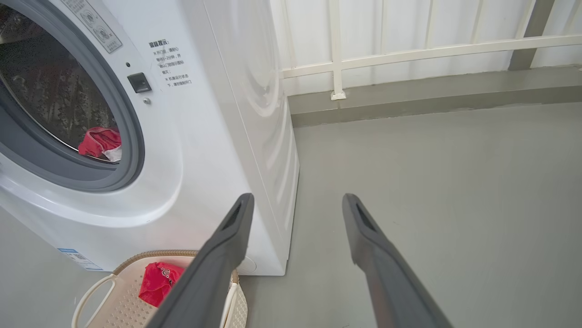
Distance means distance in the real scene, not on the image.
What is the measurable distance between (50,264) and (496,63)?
216.9 centimetres

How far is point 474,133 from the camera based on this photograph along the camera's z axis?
874 mm

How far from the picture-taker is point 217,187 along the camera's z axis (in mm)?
354

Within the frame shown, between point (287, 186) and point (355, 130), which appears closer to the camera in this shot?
point (287, 186)

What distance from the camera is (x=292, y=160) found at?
74.5cm

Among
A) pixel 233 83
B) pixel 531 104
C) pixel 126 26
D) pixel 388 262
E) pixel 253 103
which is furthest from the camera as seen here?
pixel 531 104

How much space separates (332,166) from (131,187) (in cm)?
66.6

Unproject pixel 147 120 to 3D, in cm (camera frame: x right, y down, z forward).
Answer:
(-20.4, -9.1, 30.9)

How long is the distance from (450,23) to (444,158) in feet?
2.42

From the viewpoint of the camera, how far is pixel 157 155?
1.142ft

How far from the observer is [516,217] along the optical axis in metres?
0.56

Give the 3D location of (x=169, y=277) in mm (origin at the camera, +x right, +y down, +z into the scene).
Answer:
(-262, 198, 471)

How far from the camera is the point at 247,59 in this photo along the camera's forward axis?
1.193 feet

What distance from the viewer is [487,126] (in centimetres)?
89.2

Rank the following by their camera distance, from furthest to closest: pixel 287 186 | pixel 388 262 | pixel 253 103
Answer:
pixel 287 186, pixel 253 103, pixel 388 262

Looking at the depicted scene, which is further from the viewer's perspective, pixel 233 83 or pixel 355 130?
pixel 355 130

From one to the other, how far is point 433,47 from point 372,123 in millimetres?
497

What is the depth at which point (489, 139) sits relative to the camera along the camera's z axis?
828 mm

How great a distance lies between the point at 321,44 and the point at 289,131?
67.8 centimetres

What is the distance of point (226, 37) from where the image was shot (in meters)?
0.29

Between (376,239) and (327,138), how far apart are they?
101.5 centimetres

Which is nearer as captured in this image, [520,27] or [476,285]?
[476,285]

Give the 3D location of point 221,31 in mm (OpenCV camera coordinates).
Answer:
(-90, -194, 276)
